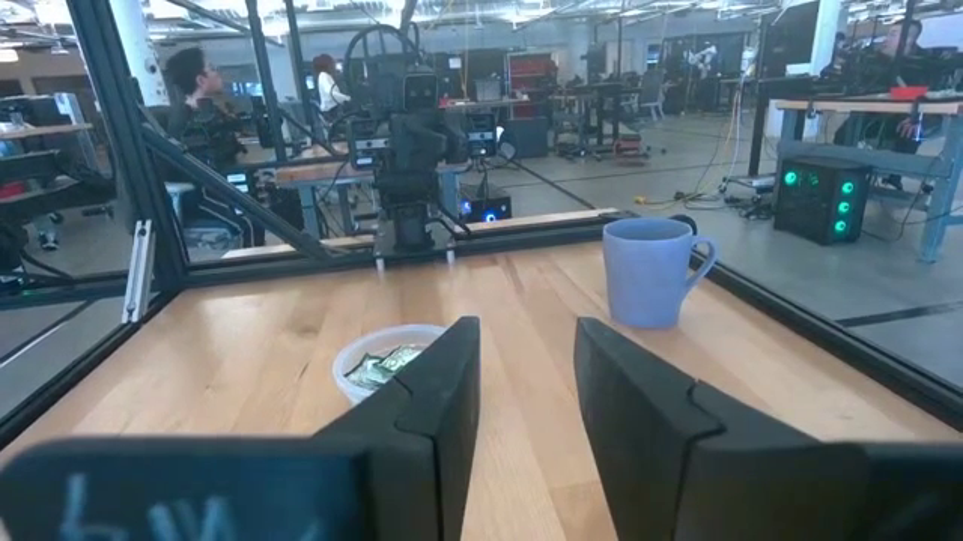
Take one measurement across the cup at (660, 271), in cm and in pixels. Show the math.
Real size ≈ 11.8 cm
Opposite edges: (660, 218), (660, 326)
Size in the image = 326 − 218 = 108 px
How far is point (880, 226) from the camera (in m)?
3.088
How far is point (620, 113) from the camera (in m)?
4.642
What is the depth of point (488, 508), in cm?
30.1
